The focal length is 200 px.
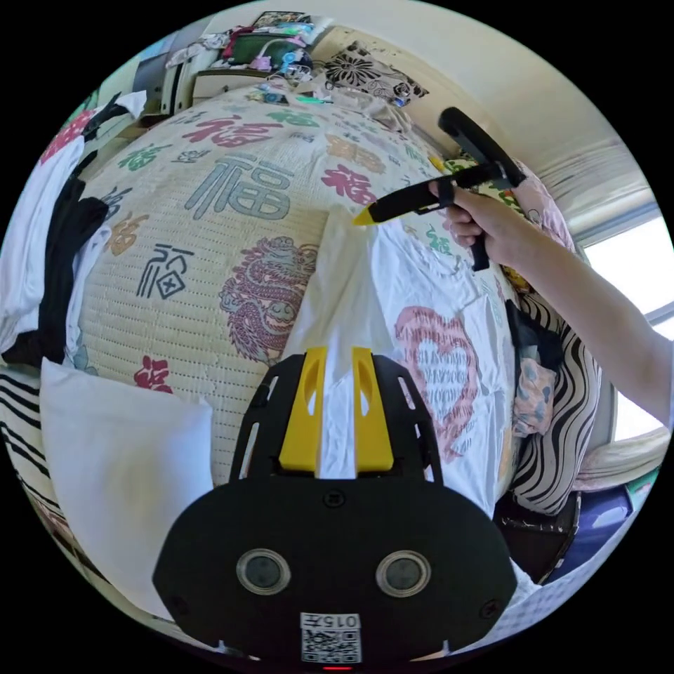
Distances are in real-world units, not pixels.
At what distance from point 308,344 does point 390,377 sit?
111 mm

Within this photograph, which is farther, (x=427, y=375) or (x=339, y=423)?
(x=427, y=375)

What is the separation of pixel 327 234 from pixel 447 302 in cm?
22.8

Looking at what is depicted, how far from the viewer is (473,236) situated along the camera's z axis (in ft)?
0.587

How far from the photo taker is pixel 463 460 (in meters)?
0.265

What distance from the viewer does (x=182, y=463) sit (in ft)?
0.302

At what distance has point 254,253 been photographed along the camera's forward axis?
0.183m

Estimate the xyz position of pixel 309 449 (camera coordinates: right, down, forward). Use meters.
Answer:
(-0.011, 0.038, 0.064)

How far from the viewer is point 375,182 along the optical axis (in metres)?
0.319

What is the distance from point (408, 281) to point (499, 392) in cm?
33.5

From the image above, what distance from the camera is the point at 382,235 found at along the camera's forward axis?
0.274m

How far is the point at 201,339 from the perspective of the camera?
0.148 metres

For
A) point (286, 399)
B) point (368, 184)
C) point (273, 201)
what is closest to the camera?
point (286, 399)

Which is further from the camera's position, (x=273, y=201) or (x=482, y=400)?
(x=482, y=400)

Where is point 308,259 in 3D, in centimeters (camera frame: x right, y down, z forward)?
(-3.6, -9.7, 21.1)

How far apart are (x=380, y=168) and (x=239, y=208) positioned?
0.371 meters

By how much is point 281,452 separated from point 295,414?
0.018 metres

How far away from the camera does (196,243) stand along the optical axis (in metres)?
0.154

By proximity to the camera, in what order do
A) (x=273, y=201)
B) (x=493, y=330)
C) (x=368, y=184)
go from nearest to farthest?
(x=273, y=201) → (x=368, y=184) → (x=493, y=330)

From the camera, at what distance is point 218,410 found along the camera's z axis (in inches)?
5.78

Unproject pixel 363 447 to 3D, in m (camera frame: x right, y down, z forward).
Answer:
(0.008, 0.037, 0.066)

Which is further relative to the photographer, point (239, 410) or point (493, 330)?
point (493, 330)
